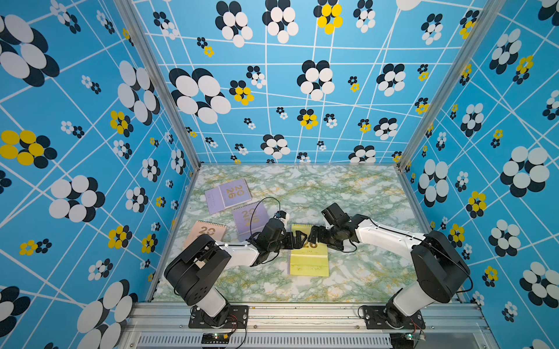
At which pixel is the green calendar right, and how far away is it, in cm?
(312, 259), 87.1 cm
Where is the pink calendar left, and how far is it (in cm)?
(216, 231), 95.8 cm
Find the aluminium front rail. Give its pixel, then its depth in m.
(271, 325), 0.745 m
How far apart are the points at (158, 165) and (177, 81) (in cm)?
36.3
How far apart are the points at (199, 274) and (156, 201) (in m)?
0.592
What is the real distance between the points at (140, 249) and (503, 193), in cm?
126.6
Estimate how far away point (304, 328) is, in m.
0.739
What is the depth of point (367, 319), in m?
0.741
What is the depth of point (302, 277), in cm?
84.1
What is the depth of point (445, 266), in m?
0.478
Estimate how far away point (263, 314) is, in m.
0.772
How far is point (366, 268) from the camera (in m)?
0.864
